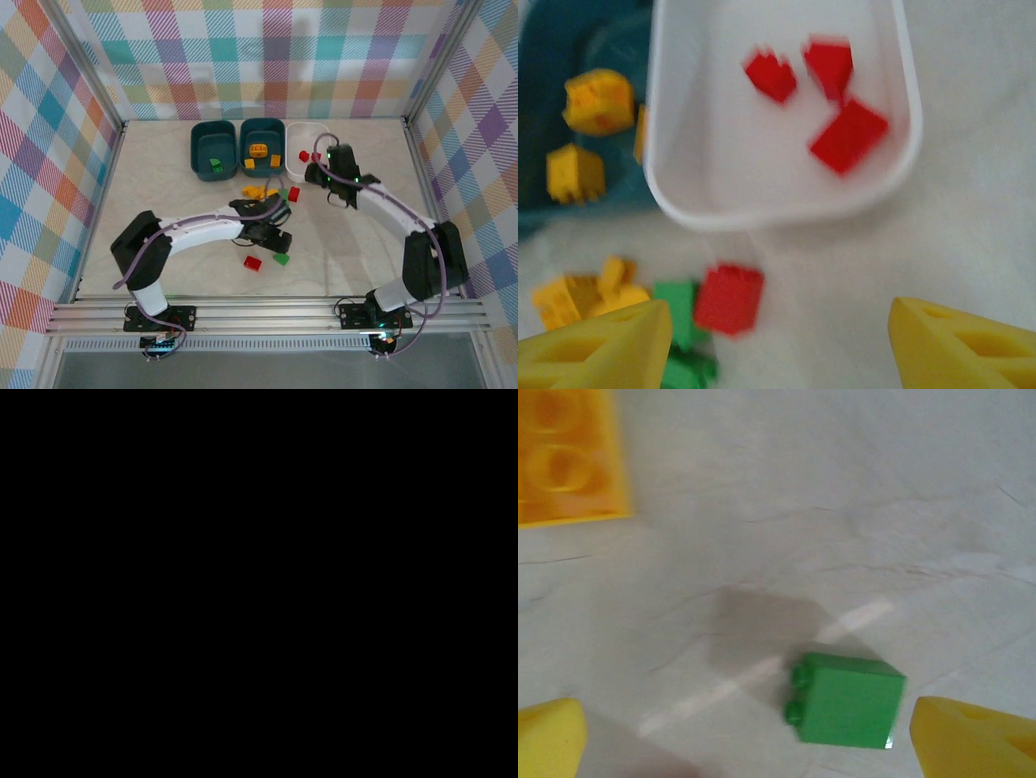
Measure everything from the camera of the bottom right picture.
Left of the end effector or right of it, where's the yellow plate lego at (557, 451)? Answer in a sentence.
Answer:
To line up with the yellow plate lego at (557, 451), the gripper must shift left.
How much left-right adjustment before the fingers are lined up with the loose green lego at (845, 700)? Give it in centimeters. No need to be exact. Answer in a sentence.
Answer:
For the fingers to line up with the loose green lego at (845, 700), the hand should shift 4 centimeters right.
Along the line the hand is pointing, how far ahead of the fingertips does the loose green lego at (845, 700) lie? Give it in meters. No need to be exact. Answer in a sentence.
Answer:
In the pointing direction, the distance still to close between the jaws and the loose green lego at (845, 700) is 0.04 meters.
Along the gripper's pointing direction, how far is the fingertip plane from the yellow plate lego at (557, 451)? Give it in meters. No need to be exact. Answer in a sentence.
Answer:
Only counting the approach direction, the yellow plate lego at (557, 451) is forward of the fingertip plane by 0.04 meters.
